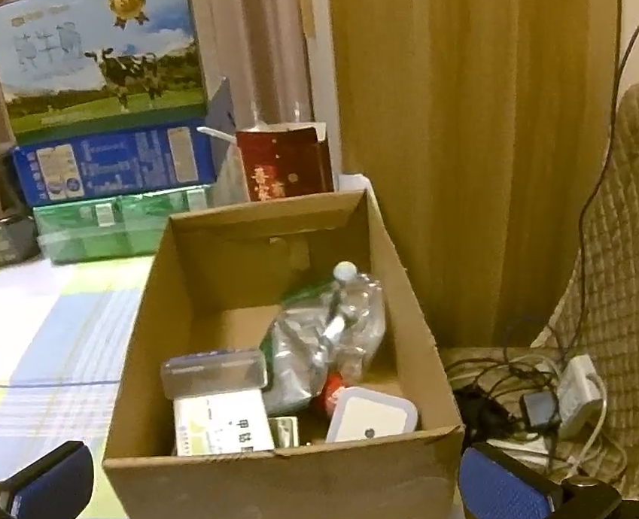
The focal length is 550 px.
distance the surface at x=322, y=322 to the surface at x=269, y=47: 1.26 metres
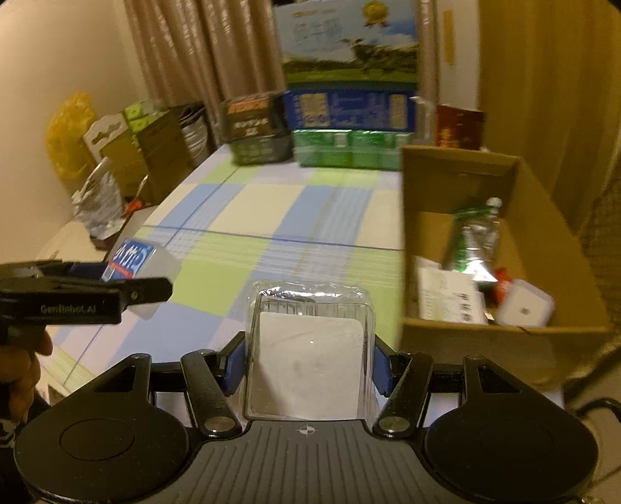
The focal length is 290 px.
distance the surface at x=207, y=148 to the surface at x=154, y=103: 0.48 metres
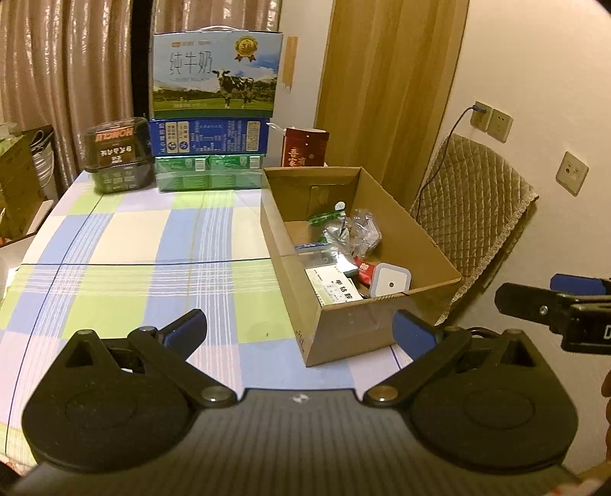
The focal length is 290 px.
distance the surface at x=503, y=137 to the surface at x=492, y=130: 0.05 metres
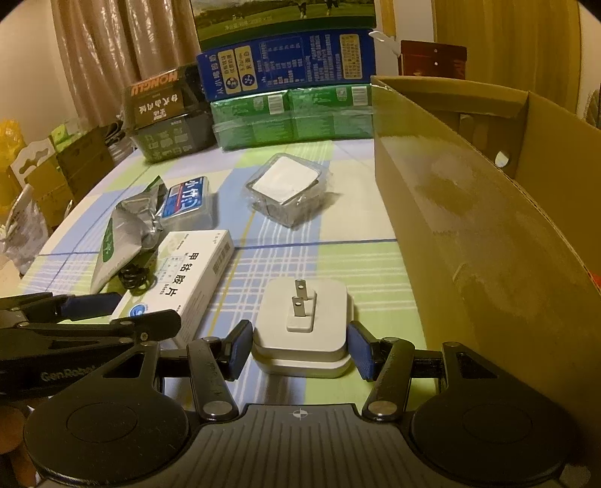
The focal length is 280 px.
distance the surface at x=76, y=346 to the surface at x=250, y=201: 0.26 metres
